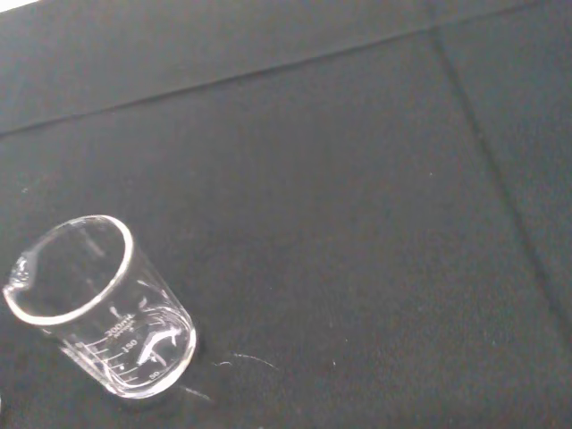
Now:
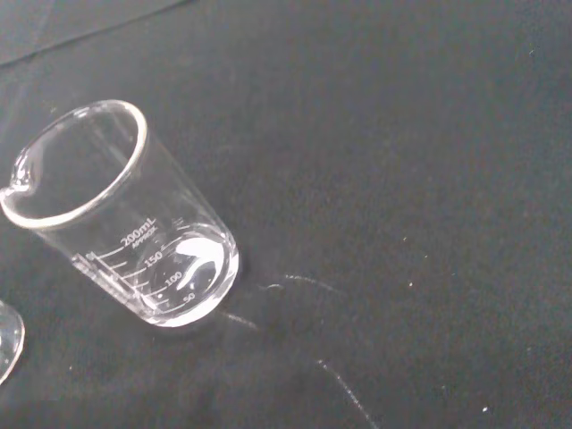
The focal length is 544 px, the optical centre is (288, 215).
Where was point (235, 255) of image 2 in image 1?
[193, 335]
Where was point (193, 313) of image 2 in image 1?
[156, 387]
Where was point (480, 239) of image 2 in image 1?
[387, 327]
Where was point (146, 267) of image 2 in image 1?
[122, 352]
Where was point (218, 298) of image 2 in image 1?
[178, 373]
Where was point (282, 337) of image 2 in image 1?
[232, 407]
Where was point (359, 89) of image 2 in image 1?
[297, 194]
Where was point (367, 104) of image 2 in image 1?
[303, 207]
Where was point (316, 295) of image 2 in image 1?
[260, 371]
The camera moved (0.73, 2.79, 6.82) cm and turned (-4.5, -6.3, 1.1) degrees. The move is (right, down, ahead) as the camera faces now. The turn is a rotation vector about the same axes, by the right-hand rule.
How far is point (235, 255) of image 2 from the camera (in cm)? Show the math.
In image 1: (193, 335)
Lens distortion: small
Without the rotation = (193, 335) rotated by (4.5, 6.3, -1.1) degrees = (256, 291)
Disparity in y = 291 - 255 = 36 px
Pixels from centre = 291 - 215 = 76 px
Depth = (focal length · move down - pixels from centre · move ahead) / disparity = (544 · 2.79 - 76 · 6.82) / 36 = (1517.76 - 518.32) / 36 = 999.44 / 36 = 27.8 cm
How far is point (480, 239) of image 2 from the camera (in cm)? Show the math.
In image 1: (387, 327)
Lens distortion: small
Without the rotation = (387, 327) rotated by (4.5, 6.3, -1.1) degrees = (450, 283)
Disparity in y = 283 - 239 = 44 px
Pixels from centre = 283 - 215 = 68 px
Depth = (focal length · move down - pixels from centre · move ahead) / disparity = (544 · 2.79 - 68 · 6.82) / 44 = (1517.76 - 463.76) / 44 = 1054 / 44 = 24.0 cm
